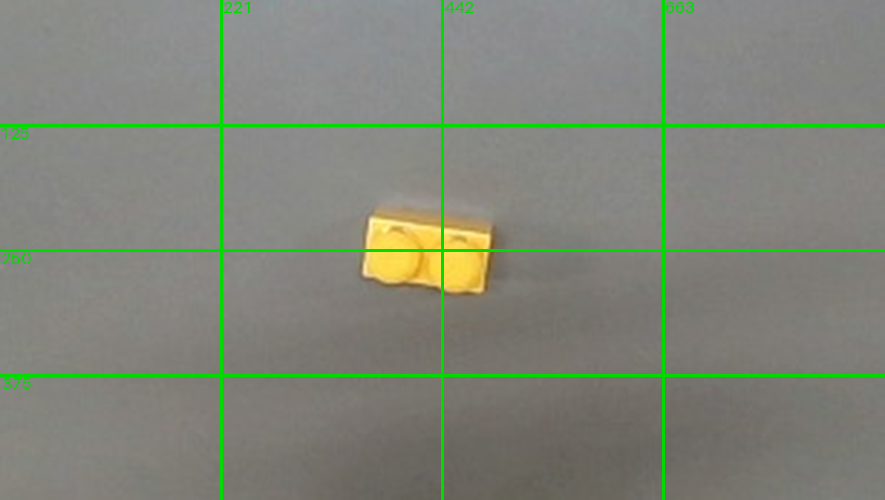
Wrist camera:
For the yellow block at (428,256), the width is 3.7 centimeters.
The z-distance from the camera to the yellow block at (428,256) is 56.3 centimeters.
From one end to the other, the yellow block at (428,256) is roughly 6.5 centimeters.
